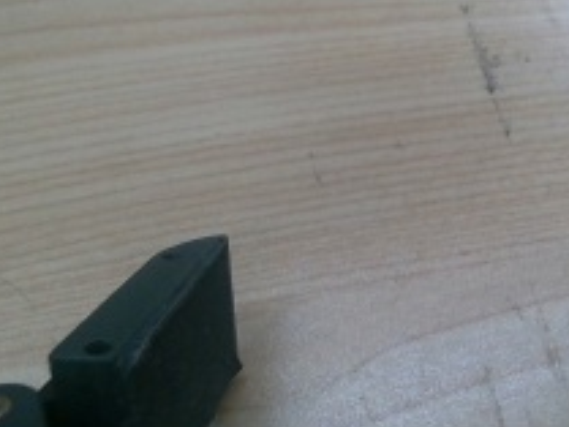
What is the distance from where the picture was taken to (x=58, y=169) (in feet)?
0.454

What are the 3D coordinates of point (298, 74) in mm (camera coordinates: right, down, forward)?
(4, -33, 143)

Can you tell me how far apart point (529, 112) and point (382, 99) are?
0.110 ft

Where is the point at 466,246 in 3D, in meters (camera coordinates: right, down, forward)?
(0.036, 0.006, 0.113)

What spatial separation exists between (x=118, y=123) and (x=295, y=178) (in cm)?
4.4

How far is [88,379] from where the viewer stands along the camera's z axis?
65 mm

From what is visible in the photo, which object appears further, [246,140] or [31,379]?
[246,140]

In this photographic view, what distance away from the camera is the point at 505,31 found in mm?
140

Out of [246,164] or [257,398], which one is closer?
[257,398]

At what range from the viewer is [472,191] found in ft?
0.391

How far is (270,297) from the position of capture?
0.376 feet

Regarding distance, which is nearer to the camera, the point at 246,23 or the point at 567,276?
the point at 567,276

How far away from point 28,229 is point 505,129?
103 millimetres

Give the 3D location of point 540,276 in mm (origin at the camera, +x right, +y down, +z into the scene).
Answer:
(49, 12, 107)

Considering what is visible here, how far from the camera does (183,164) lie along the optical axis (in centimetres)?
13.4

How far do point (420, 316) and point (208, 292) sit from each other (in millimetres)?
44

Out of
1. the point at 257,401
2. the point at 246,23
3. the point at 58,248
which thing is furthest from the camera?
the point at 246,23

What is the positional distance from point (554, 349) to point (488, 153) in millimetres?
45

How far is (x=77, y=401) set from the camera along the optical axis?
0.218ft

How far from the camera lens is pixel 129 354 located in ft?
0.216

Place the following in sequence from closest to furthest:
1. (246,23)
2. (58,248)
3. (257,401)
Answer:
(257,401) → (58,248) → (246,23)

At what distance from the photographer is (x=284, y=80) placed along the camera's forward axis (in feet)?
0.467

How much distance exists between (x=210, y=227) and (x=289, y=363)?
0.034 meters
